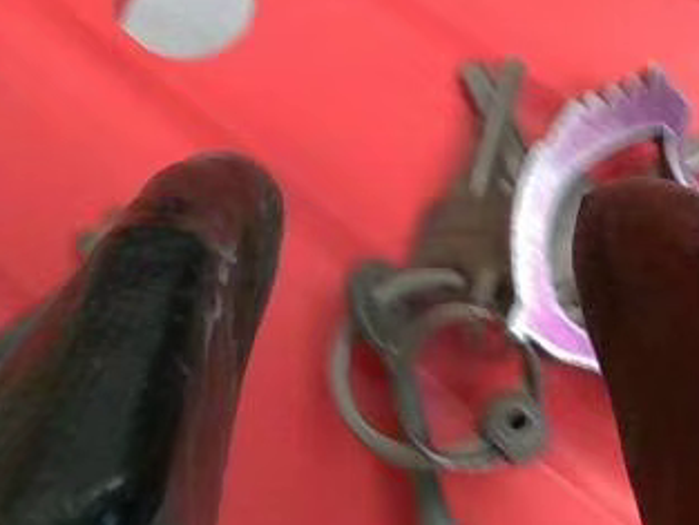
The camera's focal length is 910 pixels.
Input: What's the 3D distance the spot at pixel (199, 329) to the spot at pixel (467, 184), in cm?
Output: About 10.9 centimetres apart.
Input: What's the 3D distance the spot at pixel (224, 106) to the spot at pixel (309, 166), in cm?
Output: About 2.3 centimetres apart.
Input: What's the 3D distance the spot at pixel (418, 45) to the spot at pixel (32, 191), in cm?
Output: About 8.3 centimetres apart.
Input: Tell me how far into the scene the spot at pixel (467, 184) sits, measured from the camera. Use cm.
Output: I'd say 16.9 centimetres.
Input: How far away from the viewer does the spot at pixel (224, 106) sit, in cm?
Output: It's about 18.1 centimetres away.
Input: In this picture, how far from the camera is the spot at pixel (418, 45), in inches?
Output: Roughly 7.2 inches.
